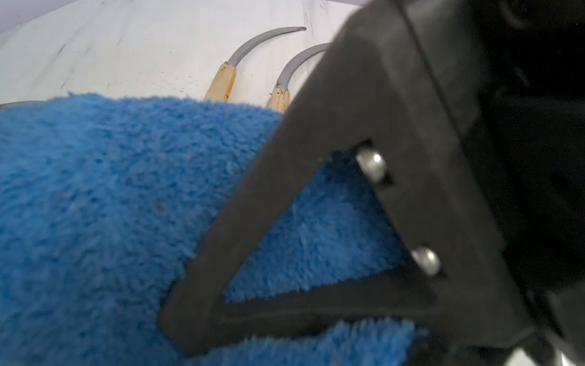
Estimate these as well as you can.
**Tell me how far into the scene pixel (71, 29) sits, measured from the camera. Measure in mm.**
~490 millimeters

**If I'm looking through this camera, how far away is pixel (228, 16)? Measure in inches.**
~19.9 inches

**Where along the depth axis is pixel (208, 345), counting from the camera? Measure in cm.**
~7.5 centimeters

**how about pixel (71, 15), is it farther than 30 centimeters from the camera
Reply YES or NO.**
YES

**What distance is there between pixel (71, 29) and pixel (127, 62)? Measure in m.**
~0.147 meters

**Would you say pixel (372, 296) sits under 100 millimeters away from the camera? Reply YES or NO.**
YES

